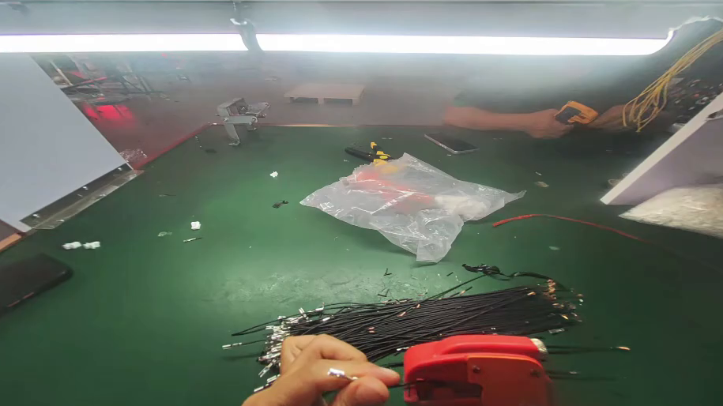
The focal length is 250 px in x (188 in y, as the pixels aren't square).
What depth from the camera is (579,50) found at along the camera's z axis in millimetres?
185

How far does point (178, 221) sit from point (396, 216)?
363 mm

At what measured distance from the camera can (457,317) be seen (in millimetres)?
277

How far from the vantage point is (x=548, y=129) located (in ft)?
2.122

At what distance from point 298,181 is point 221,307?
325mm

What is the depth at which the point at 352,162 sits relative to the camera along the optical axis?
60.2 cm

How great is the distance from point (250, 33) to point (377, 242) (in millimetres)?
341

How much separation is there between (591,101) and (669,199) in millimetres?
438

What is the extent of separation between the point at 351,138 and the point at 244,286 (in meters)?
0.576

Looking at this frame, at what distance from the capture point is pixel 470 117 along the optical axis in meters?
0.786

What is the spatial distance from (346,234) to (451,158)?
41.3cm

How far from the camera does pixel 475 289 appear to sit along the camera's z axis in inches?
12.49

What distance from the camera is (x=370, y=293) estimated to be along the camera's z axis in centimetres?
31.2

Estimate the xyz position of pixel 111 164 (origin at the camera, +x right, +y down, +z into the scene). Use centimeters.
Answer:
(-52.2, -10.8, 51.5)

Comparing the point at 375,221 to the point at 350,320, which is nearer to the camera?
the point at 350,320

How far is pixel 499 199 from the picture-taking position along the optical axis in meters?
0.410

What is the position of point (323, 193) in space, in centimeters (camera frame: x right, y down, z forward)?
(-6.2, -2.3, 41.4)

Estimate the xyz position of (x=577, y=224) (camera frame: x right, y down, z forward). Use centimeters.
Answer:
(35.8, 4.6, 41.6)

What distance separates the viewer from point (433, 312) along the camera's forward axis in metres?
0.282
